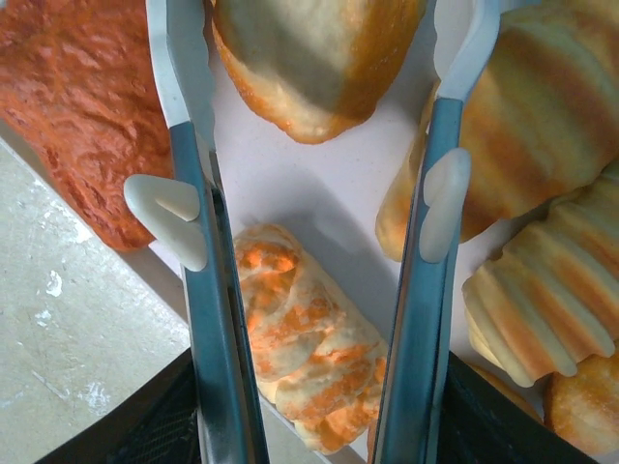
- Across and up/down, how far is the oval roll seen at <309, 58> from where the TCP is pointing?
[A] 0 cm to the left, 7 cm up
[B] 0 cm to the left, 7 cm down
- [A] 0 cm to the left, 7 cm up
- After a 20 cm push forward along its pointing axis, is the end effector still shy of the oval roll seen at <309, 58>?
[A] Yes
[B] No
- [B] No
